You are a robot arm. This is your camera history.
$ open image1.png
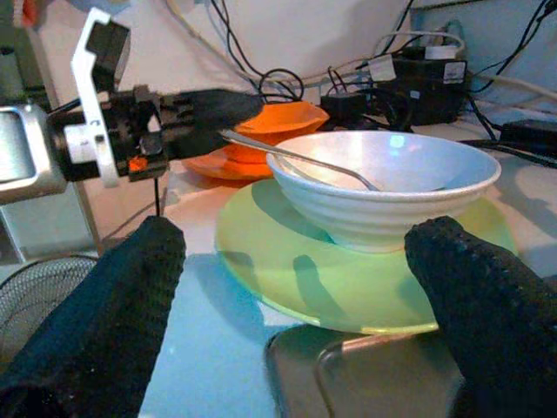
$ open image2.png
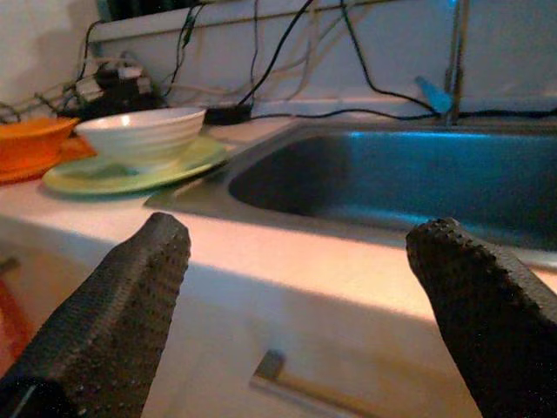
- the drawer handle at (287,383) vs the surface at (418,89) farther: The surface at (418,89)
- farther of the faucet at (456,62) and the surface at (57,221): The faucet at (456,62)
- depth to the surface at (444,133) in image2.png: 54.9 centimeters
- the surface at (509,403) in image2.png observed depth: 6.6 centimeters
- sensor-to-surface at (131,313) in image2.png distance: 6.4 centimeters
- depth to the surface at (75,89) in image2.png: 80.5 centimeters
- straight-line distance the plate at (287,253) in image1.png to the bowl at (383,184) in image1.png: 10.8 centimeters
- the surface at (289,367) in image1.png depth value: 16.3 centimeters
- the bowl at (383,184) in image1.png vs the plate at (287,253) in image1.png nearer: The plate
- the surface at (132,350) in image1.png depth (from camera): 6.7 centimeters
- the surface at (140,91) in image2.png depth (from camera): 85.1 centimeters
